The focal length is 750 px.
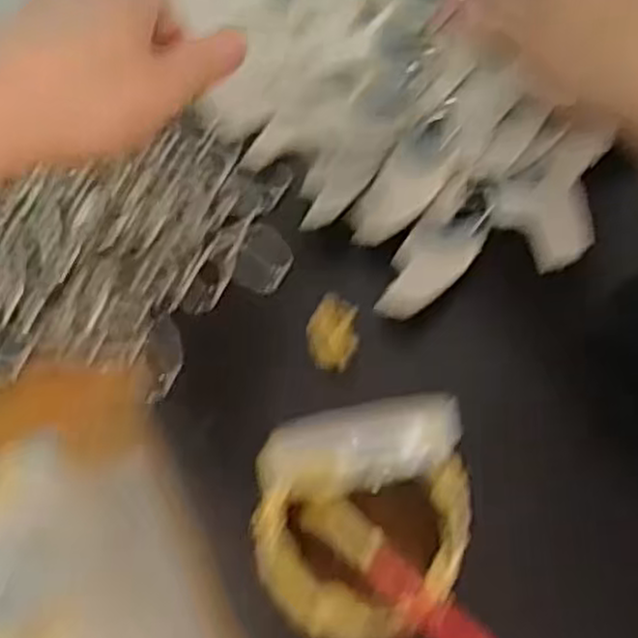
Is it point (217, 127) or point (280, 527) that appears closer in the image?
point (280, 527)

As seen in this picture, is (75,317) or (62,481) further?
(75,317)

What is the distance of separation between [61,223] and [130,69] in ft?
0.515

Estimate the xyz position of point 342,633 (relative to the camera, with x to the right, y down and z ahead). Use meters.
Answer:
(0.007, 0.096, 0.228)

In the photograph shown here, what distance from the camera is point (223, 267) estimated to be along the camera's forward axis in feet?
1.271

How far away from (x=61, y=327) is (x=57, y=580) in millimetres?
119

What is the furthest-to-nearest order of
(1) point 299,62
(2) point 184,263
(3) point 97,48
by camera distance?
(1) point 299,62
(2) point 184,263
(3) point 97,48

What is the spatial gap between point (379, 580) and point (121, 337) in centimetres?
18.6

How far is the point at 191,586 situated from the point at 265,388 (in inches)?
3.75

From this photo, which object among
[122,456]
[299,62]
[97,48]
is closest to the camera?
[97,48]

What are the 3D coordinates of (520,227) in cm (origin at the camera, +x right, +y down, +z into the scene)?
(10.1, -4.6, 37.8)

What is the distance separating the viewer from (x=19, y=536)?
32.1 centimetres

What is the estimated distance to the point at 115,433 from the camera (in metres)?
0.342

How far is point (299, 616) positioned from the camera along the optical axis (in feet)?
0.762

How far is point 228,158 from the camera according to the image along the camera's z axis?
0.423 m

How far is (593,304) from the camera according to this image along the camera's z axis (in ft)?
1.277

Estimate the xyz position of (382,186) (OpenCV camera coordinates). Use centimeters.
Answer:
(3.3, -6.9, 39.2)

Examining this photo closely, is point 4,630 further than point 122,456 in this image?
No

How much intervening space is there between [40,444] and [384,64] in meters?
0.253

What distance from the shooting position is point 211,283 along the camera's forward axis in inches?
15.09

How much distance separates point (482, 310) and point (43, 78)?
24.3 cm

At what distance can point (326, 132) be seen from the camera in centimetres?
40.3

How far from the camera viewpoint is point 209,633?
29.3cm
